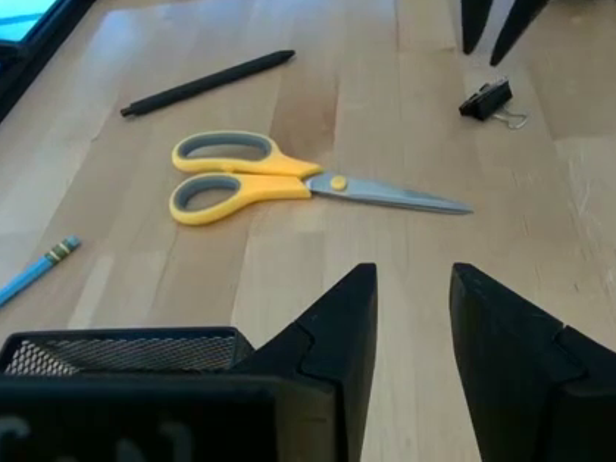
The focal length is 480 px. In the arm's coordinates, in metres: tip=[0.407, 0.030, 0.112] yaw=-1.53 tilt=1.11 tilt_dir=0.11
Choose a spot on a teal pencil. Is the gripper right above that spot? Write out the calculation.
Teal pencil: at (59, 253)
Going straight down, the gripper lands at: (437, 445)
Error right in the picture ≈ -0.220 m
Error up in the picture ≈ 0.113 m
Picture right, in the arm's axes = (cos(yaw), sin(yaw)) = (cos(-1.53), sin(-1.53)) = (0.041, -0.999)
Picture up, in the arm's axes = (-sin(yaw), cos(yaw)) = (0.999, 0.041)
Move = error right · picture right + error up · picture up = -0.220 · (0.041, -0.999) + 0.113 · (0.999, 0.041) = (0.104, 0.224) m
New position = tip + move = (0.407, 0.030) + (0.104, 0.224) = (0.511, 0.254) m
Length of the move = √(0.104² + 0.224²) = 0.247 m
Lined up (within 0.02 m)? 0.247 ≥ 0.02, so no
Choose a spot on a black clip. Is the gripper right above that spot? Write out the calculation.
Black clip: at (482, 108)
Going straight down, the gripper lands at: (437, 445)
Error right in the picture ≈ 0.049 m
Error up in the picture ≈ 0.201 m
Picture right, in the arm's axes = (cos(yaw), sin(yaw)) = (cos(-1.53), sin(-1.53)) = (0.041, -0.999)
Picture up, in the arm's axes = (-sin(yaw), cos(yaw)) = (0.999, 0.041)
Move = error right · picture right + error up · picture up = 0.049 · (0.041, -0.999) + 0.201 · (0.999, 0.041) = (0.203, -0.041) m
New position = tip + move = (0.407, 0.030) + (0.203, -0.041) = (0.610, -0.011) m
Length of the move = √(0.203² + (-0.041)²) = 0.207 m
Lined up (within 0.02 m)? 0.207 ≥ 0.02, so no
